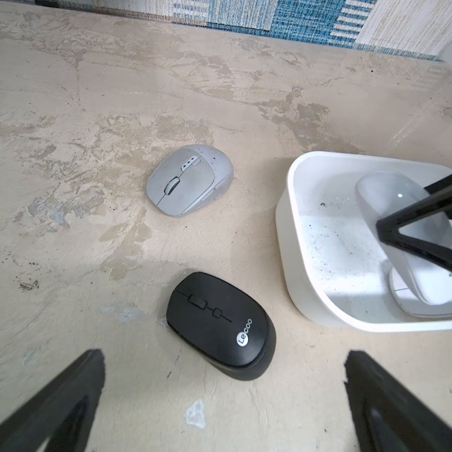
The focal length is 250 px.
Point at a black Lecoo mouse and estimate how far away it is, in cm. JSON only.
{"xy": [219, 325], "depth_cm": 19.7}
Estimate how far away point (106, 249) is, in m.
0.232
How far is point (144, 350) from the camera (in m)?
0.203
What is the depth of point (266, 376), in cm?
21.2
